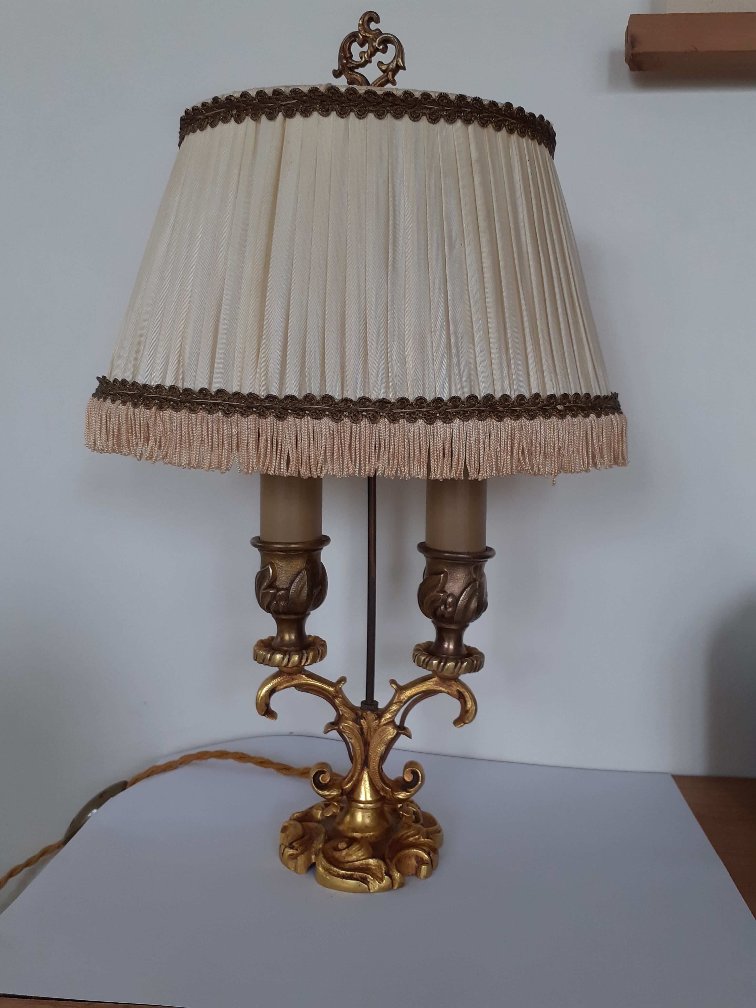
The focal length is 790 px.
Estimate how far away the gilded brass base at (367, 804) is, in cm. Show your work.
Endpoints: (327, 536), (327, 886)
Physical size ≈ 23.0 cm
Size in the image = 886 - 536 = 350 px
Depth = focal length · physical size / size in the image = 790 · 23.0 / 350 = 51.9 cm
